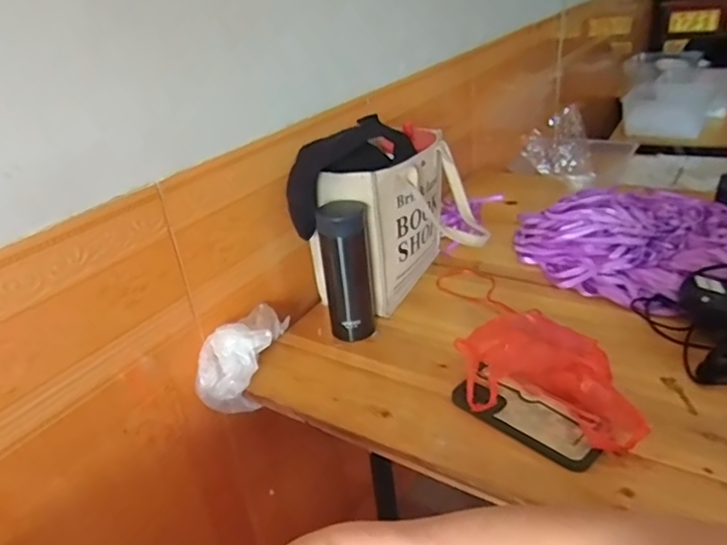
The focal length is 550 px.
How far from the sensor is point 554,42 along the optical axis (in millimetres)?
1895

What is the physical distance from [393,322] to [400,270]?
0.080 m

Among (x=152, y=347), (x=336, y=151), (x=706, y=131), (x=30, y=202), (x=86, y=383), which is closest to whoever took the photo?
(x=30, y=202)

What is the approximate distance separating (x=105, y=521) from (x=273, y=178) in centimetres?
49.7

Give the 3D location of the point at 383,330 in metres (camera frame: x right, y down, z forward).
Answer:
(0.028, 0.085, 0.809)

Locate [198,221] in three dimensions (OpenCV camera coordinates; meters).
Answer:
(-0.212, -0.066, 0.701)

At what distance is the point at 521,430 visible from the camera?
23.59 inches

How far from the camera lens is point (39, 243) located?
1.712ft

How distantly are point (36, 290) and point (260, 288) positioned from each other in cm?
39.4

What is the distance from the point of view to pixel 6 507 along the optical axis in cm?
54.7

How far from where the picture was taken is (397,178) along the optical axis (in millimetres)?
746

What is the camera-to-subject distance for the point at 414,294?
2.916 ft

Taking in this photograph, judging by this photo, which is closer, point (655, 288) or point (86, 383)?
point (86, 383)

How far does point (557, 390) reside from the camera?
633 millimetres

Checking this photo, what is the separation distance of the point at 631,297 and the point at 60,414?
0.753m

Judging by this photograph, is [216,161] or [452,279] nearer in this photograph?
[216,161]

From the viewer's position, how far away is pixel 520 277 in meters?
0.893

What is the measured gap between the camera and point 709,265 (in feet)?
2.493

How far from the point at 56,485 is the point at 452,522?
448 mm

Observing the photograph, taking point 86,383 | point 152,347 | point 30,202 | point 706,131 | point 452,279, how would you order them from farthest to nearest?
point 706,131, point 452,279, point 152,347, point 86,383, point 30,202

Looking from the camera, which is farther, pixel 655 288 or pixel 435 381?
pixel 655 288

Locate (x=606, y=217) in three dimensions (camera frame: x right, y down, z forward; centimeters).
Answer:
(38.4, -8.8, 88.5)

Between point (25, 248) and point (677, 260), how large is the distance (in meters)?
0.814
